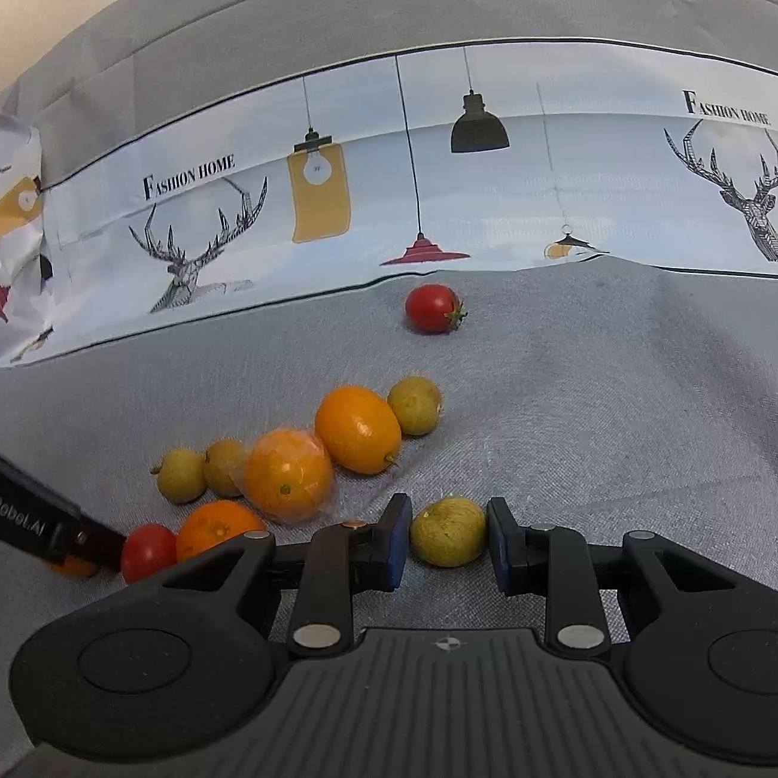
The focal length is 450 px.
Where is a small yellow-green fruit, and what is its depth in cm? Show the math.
Location: (449, 531)
Edge pixels: (448, 496), (448, 568)
Size in pixels = 568 − 496 = 72 px
Real size ≈ 2.2 cm
Depth = focal length × real size ÷ size in pixels = 450 × 2.2 ÷ 72 = 13.8 cm
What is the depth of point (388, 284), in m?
0.326
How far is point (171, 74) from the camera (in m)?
0.326
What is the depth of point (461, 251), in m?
0.374
